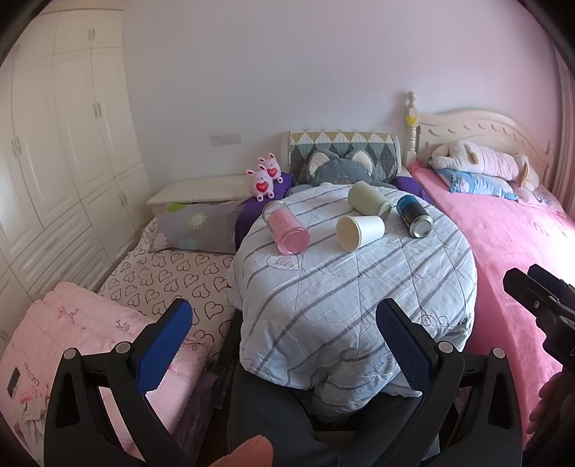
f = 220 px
Compute the depth difference, the spot at pixel [216, 124] minus the blue-black metal can @ [413, 216]. (Unit: centimeters)

~103.9 cm.

So how far away from us is the white paper cup @ [360, 232] in this picture? (Unit: centimeters)

~40.3 cm.

Tell me which of the pale green cup @ [368, 199] and the heart-print bed @ [168, 276] is more distant from the lens.

The heart-print bed.

dist the white paper cup @ [360, 232] to the grey plush @ [341, 168]? (Unit: centimeters)

~82.1 cm.

